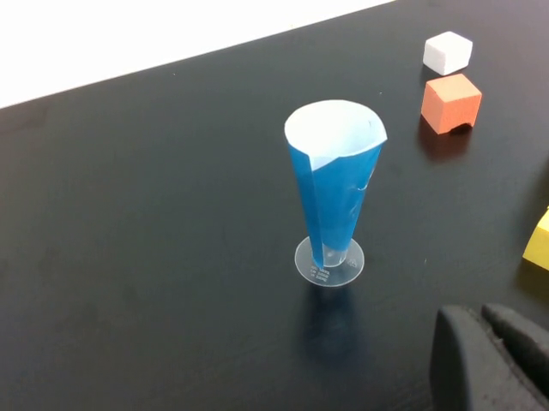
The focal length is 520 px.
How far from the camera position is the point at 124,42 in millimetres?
589

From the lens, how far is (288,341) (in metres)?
0.35

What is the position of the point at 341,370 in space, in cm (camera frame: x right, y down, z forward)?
(4.2, 10.3, 33.6)

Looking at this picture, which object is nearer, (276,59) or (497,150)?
(497,150)

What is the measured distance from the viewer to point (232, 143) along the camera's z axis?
0.51m

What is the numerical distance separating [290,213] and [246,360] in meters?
0.14

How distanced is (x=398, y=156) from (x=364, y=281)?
0.491 ft

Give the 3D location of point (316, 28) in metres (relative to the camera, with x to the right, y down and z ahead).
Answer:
(0.052, -0.231, 0.664)

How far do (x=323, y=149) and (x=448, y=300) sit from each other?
0.463ft

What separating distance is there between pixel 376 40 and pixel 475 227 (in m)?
0.31

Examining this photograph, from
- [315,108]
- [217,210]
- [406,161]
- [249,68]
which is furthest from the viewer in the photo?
[249,68]

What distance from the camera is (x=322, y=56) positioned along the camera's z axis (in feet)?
2.02

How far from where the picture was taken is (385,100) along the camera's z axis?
21.52 inches

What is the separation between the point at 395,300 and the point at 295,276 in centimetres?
7.5

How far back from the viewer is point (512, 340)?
0.10m

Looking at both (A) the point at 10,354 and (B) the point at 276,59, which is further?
(B) the point at 276,59

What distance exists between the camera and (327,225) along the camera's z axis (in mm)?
343

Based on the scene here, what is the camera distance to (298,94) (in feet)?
1.84

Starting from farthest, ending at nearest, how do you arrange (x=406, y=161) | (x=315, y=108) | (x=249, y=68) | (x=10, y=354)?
(x=249, y=68)
(x=406, y=161)
(x=10, y=354)
(x=315, y=108)

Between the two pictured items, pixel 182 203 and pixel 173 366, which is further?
pixel 182 203

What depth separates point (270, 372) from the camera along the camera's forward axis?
1.107 ft

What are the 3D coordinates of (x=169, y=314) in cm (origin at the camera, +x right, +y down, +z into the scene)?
(-7.6, 7.4, 37.1)

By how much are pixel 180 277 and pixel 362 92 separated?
29.4cm
